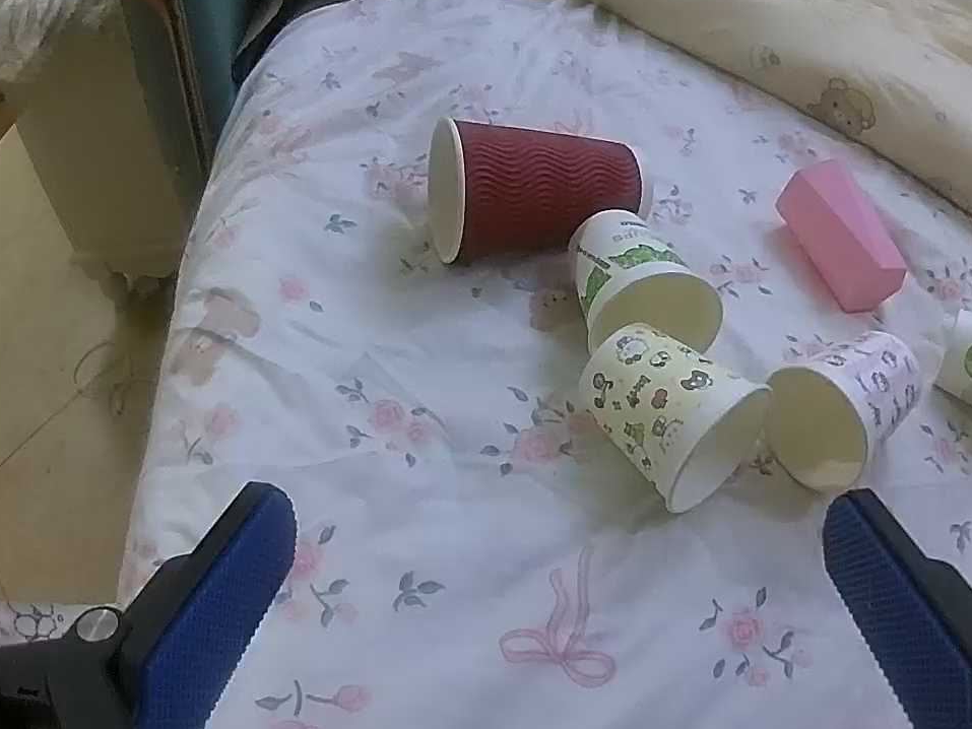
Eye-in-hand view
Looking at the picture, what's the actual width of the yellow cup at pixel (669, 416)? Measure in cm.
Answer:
Approximately 5.8 cm.
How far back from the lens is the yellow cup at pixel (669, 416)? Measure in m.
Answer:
0.254 m or so.
